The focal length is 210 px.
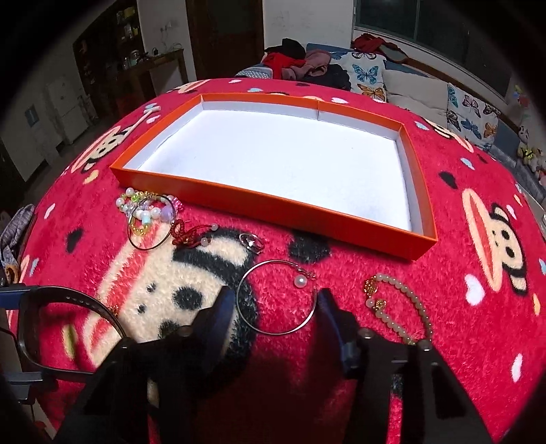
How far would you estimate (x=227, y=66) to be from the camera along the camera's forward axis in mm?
1493

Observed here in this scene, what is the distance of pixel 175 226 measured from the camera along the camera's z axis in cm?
13.2

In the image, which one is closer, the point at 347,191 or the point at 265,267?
the point at 265,267

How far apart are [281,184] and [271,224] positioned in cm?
3.8

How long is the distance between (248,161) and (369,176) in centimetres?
10.9

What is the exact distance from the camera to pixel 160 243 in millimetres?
132

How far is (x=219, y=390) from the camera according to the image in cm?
8.3

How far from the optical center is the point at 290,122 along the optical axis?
221mm

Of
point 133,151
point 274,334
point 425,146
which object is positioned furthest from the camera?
point 425,146

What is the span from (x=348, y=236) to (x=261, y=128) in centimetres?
16.1

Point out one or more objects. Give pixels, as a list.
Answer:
- hoop (277, 296)

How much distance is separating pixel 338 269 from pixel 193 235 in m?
0.097

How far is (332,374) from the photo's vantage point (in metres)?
0.089

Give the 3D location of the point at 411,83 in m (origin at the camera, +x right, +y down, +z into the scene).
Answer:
(0.921, -1.020, 0.896)

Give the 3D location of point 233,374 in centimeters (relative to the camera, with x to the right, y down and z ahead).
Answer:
(-2.0, 7.0, 8.9)

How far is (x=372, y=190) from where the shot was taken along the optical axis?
0.158 meters

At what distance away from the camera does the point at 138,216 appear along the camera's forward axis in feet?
0.470
